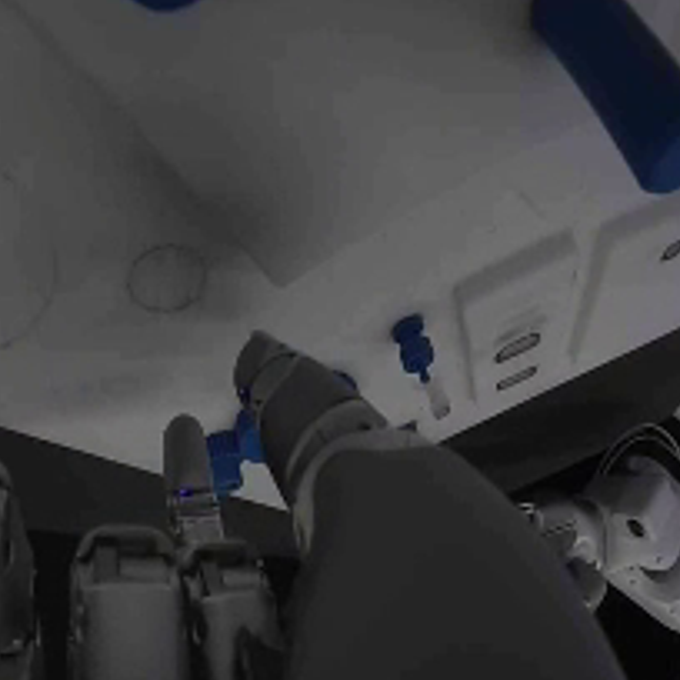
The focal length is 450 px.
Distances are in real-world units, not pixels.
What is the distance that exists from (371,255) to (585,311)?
5.22 inches

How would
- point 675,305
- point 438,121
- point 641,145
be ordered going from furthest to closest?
point 675,305, point 438,121, point 641,145

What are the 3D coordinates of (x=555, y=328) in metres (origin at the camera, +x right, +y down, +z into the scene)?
(0.108, -0.009, 0.216)

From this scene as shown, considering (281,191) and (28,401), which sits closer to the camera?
(281,191)

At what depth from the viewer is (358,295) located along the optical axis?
0.17 m

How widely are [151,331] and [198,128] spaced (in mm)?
73

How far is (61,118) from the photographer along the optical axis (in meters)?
0.08

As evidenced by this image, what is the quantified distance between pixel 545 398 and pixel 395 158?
0.28m

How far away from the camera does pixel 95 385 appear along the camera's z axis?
14.7 cm

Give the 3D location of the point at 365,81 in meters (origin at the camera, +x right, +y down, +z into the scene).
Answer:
(0.005, -0.041, 0.087)

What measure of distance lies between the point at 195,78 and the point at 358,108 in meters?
0.03

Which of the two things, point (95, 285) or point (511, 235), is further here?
point (511, 235)

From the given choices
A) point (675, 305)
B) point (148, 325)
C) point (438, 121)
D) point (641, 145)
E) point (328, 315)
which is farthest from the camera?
point (675, 305)

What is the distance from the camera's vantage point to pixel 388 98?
0.09m

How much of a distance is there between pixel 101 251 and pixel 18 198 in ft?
0.09

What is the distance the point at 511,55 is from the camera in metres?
0.09

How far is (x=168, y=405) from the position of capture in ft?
0.57

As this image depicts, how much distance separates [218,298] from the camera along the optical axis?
141 millimetres

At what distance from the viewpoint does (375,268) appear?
157mm

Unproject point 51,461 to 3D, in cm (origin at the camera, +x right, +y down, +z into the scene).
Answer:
(-13.2, 3.8, 17.5)

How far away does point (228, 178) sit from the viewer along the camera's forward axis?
96 mm

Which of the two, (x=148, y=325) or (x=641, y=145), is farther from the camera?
(x=148, y=325)

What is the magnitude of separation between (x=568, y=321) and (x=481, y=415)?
9.9cm
